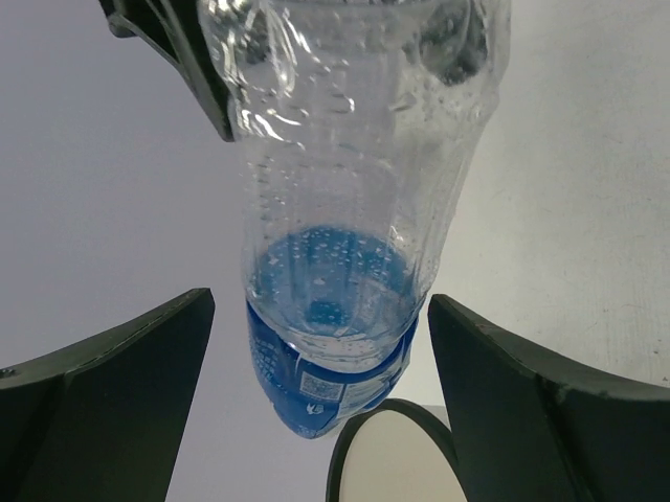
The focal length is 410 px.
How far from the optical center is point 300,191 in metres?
0.088

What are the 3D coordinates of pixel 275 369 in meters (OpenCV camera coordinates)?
(-0.019, 0.038, 0.136)

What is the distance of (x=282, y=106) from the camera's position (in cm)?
7.8

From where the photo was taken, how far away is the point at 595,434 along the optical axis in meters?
0.057

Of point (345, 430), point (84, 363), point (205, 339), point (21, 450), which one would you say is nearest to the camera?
point (21, 450)

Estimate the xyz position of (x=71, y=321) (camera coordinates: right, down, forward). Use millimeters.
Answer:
(-352, 89, 549)

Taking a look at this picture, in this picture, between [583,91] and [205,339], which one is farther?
[583,91]

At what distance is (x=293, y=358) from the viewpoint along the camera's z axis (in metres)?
0.126

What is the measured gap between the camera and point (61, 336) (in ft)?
1.772

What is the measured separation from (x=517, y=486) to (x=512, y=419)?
0.043ft

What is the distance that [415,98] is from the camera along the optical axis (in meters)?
0.080

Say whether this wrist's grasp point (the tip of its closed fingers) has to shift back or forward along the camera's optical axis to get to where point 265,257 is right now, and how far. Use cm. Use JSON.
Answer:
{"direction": "back", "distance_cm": 4.7}

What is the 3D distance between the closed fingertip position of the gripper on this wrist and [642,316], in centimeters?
37.9

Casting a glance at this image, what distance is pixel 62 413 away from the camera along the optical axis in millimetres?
70

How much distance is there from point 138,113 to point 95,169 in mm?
110

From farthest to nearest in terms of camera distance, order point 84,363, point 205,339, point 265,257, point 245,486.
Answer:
point 245,486 → point 205,339 → point 265,257 → point 84,363

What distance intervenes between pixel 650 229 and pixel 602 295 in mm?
77

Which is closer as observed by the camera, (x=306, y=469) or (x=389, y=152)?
(x=389, y=152)

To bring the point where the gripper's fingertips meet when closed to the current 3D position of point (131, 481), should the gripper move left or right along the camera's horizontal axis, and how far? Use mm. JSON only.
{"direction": "left", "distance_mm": 42}

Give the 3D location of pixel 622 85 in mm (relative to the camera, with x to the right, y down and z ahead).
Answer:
(304, -179, 427)

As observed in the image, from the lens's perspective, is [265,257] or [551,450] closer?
[551,450]

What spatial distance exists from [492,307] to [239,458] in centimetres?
43.8

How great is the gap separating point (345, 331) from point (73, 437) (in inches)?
2.59

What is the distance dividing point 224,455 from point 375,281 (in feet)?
2.028

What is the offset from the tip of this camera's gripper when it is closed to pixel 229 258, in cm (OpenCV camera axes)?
(-16.0, -1.2, 51.0)

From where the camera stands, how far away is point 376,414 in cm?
33.8

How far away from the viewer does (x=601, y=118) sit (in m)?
0.442
